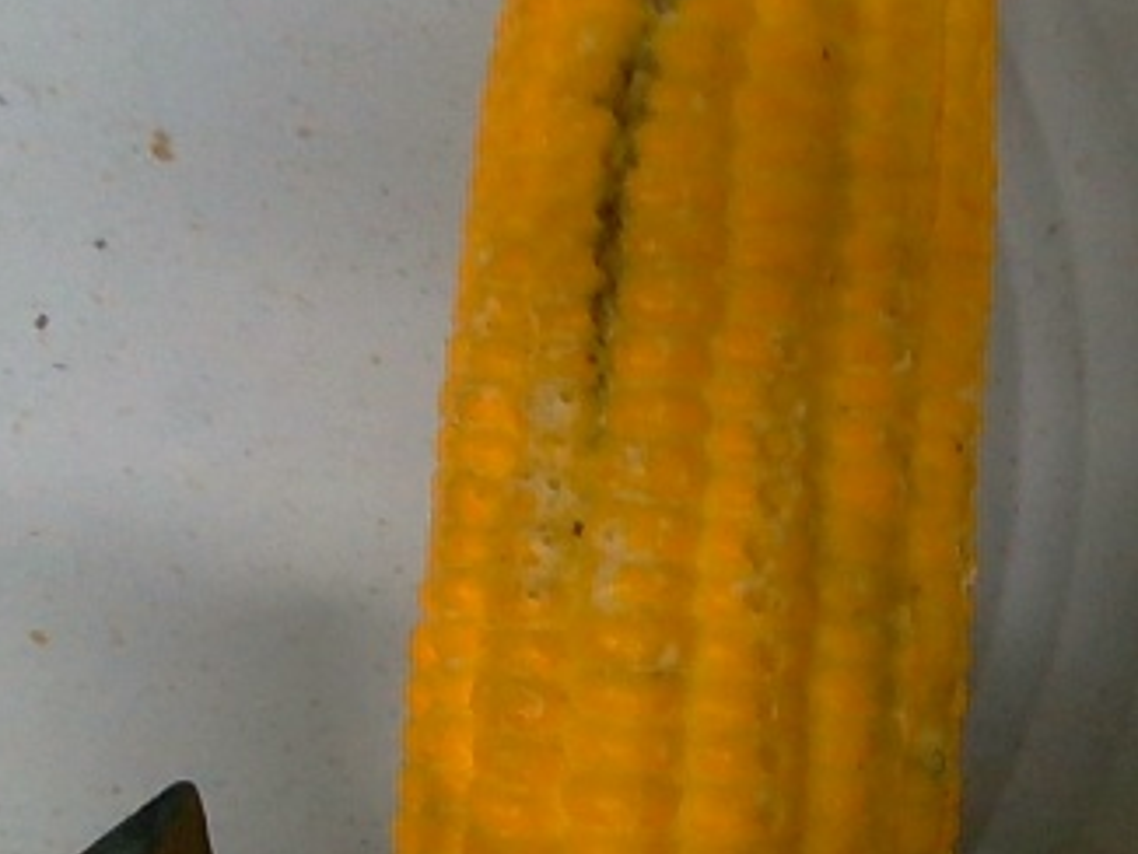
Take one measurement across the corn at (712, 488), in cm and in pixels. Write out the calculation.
True size ≈ 4.3 cm
Endpoints: (440, 470), (971, 506)
Apparent size = √((971 - 440)² + (506 - 470)²) = 532 px
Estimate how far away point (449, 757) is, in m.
0.109
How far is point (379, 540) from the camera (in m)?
0.146
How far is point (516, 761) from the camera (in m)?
0.105
